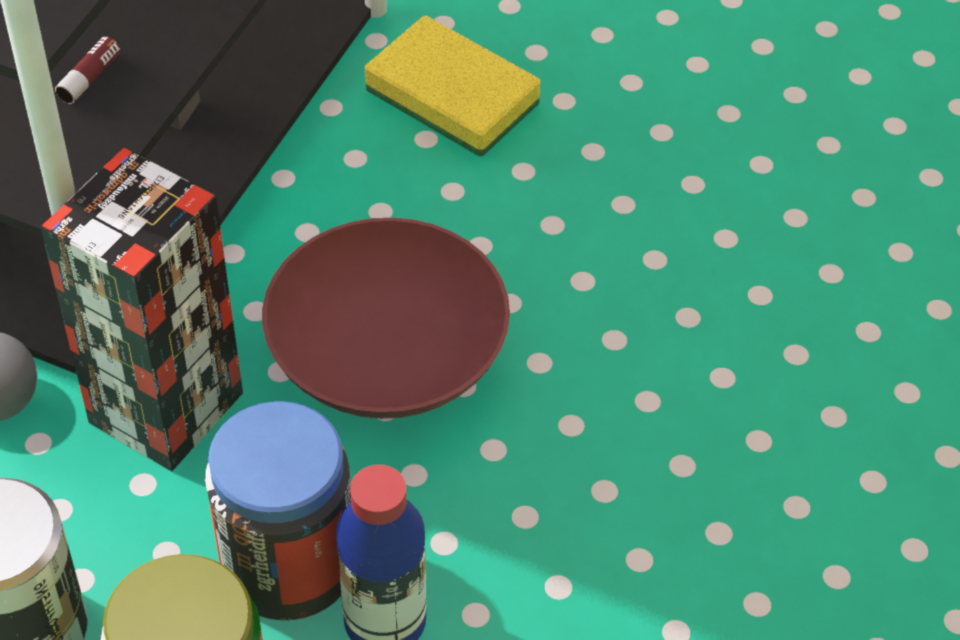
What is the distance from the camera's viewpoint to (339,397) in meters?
1.280

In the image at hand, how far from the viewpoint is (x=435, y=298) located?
133.3 centimetres

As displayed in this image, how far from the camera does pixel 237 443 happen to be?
1.125 metres

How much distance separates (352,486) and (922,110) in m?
0.588

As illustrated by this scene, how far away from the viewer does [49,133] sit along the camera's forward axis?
1102mm

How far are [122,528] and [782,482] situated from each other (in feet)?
1.337

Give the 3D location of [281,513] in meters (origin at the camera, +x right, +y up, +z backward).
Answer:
(-0.108, -0.105, -1.102)

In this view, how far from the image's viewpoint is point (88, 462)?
126.1 centimetres

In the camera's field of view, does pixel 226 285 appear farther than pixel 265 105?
No

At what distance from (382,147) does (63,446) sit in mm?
321

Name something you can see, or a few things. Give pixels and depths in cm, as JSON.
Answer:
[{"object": "battery", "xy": [87, 70], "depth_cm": 125.3}, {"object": "box", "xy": [146, 306], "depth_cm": 113.3}]

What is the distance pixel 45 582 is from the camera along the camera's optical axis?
1101 millimetres

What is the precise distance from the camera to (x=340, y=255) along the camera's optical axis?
1332 mm

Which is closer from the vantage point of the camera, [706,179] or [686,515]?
[686,515]

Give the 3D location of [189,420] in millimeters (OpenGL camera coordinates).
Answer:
(-179, -62, -1245)

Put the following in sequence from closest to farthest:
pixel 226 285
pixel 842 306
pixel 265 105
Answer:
pixel 226 285 → pixel 842 306 → pixel 265 105

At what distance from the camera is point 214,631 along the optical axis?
3.532 feet

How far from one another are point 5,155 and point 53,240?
120 mm
